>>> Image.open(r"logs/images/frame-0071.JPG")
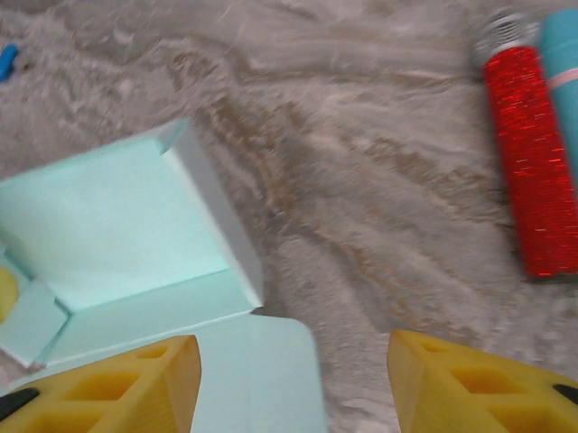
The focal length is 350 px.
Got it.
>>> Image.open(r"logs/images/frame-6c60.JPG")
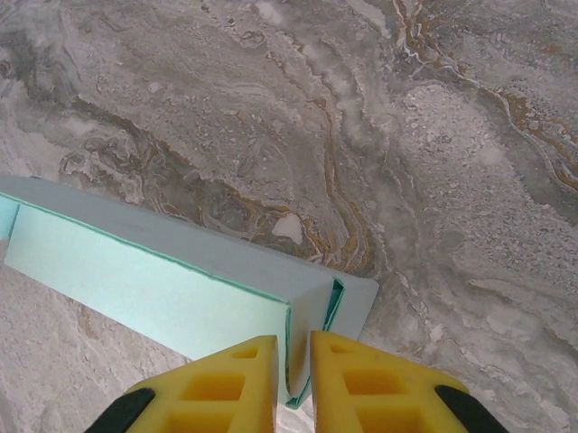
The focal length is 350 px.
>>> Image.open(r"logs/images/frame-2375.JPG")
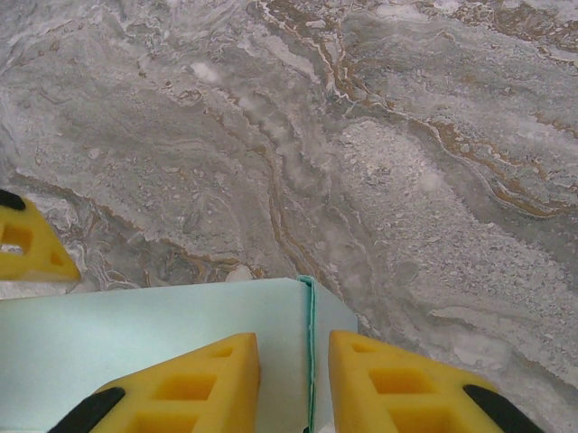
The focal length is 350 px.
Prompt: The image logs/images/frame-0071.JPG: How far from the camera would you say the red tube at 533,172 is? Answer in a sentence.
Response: Along the camera's viewing axis, the red tube at 533,172 is 0.253 m out.

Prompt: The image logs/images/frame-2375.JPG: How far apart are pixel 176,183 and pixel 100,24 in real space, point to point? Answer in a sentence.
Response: The direct distance between pixel 176,183 and pixel 100,24 works out to 0.230 m.

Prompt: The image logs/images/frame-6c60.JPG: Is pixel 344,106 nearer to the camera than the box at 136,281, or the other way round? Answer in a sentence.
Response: Of pixel 344,106 and the box at 136,281, the one nearer the lens is the box at 136,281.

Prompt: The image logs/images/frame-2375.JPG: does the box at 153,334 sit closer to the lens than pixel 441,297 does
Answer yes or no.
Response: yes

